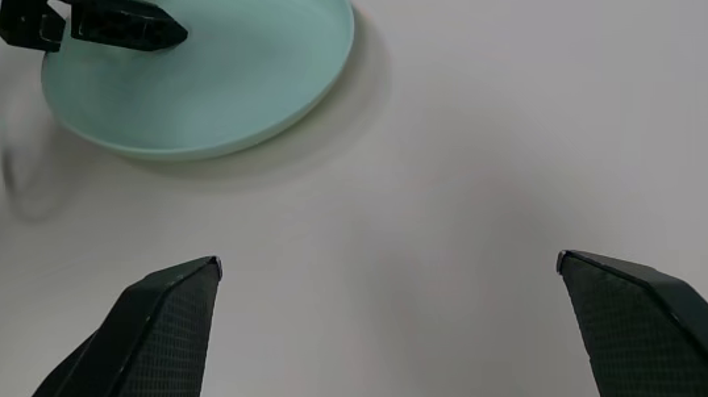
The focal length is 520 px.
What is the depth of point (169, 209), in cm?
27.2
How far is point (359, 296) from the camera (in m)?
0.238
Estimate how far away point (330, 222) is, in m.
0.261
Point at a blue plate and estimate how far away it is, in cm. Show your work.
Pixel: (265, 51)
Edge pixels: (45, 95), (353, 18)
Size in the image = √((353 − 45)² + (95 − 18)²) = 317 px
True size ≈ 18.5 cm
Distance = focal length × true size ÷ size in the image = 520 × 18.5 ÷ 317 = 30.3 cm
